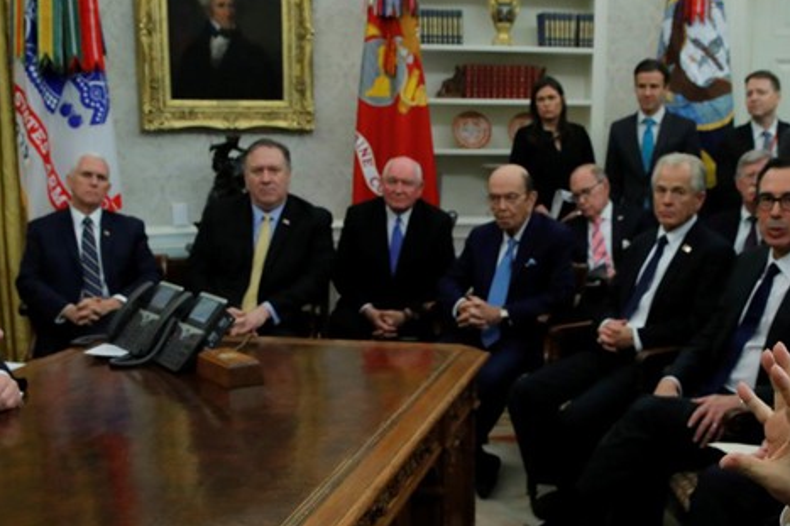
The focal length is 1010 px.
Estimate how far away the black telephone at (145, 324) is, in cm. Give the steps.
Opposite edges: (172, 282), (119, 367)
Real size parallel to the image plane: about 29.6 cm
Size in the image = sqrt((172 - 119)^2 + (367 - 282)^2) = 100 px
Distance from the camera = focal length * real size / size in the image = 1010 * 29.6 / 100 = 299.0 cm
